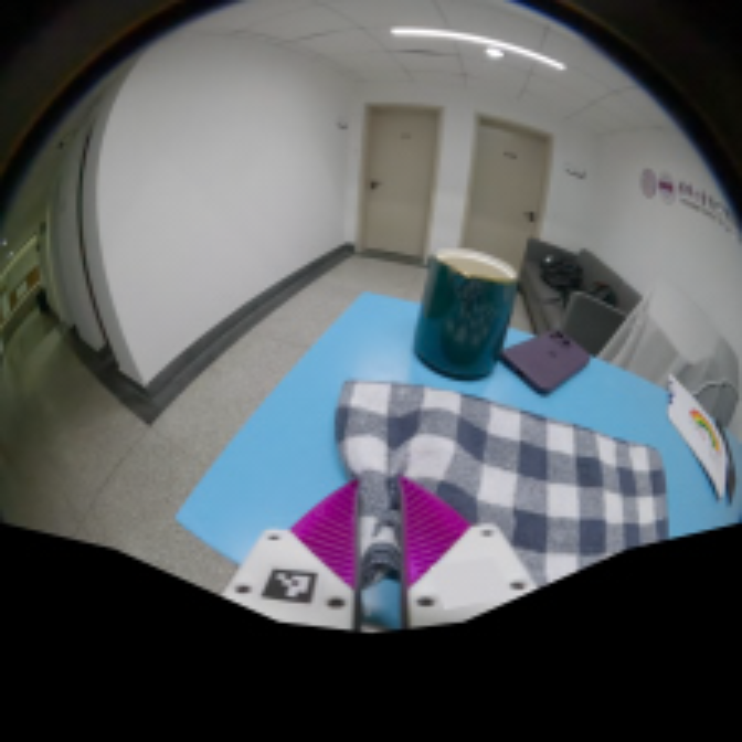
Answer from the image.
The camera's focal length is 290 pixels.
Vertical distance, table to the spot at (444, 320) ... 65 millimeters
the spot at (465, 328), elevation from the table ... 63 millimeters
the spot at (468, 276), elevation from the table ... 115 millimeters
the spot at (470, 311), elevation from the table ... 82 millimeters
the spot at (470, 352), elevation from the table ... 38 millimeters
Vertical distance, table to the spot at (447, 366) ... 15 millimeters
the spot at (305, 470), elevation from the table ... 0 millimeters
